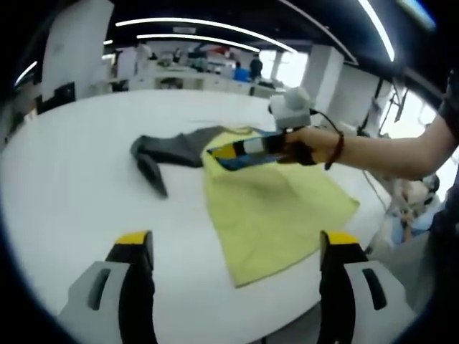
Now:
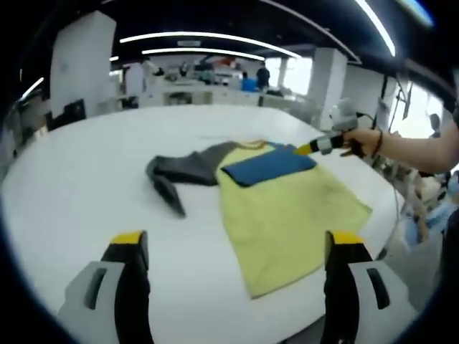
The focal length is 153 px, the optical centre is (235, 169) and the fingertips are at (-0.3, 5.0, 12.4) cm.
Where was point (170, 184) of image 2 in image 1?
[154, 164]
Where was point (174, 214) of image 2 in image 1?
[156, 194]
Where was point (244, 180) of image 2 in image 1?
[229, 164]
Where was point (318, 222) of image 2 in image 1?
[304, 212]
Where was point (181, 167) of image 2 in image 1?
[166, 147]
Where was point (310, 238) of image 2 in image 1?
[297, 228]
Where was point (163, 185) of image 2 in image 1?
[146, 165]
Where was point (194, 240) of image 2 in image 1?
[176, 222]
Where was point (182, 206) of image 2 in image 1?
[165, 187]
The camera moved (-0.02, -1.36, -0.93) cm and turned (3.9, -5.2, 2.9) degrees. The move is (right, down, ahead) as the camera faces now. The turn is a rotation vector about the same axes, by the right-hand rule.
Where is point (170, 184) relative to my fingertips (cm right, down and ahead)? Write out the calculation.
In image 1: (154, 164)
Lens distortion: small
Corrected for the turn = (154, 164) rotated by (-3.9, 5.2, -2.9) degrees = (171, 178)
Disparity in y = 178 − 184 = -6 px, too small to triangulate
Depth by eye ≈ 27.9 cm
Right of the camera ≈ -12.7 cm
Down from the camera ≈ 2.9 cm
Offset = (right, down, depth) − fingertips = (-12.7, 2.9, 27.9) − (-0.3, 5.0, 12.4) = (-12.4, -2.1, 15.5) cm
Is that point where the fingertips would close? no
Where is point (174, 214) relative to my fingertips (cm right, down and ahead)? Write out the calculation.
In image 1: (156, 194)
Lens distortion: small
Corrected for the turn = (156, 194) rotated by (-3.9, 5.2, -2.9) degrees = (173, 207)
Disparity in y = 207 − 214 = -7 px, too small to triangulate
Depth by eye ≈ 24.9 cm
Right of the camera ≈ -10.8 cm
Down from the camera ≈ 8.0 cm
Offset = (right, down, depth) − fingertips = (-10.8, 8.0, 24.9) − (-0.3, 5.0, 12.4) = (-10.5, 3.0, 12.5) cm
Is that point where the fingertips would close? no
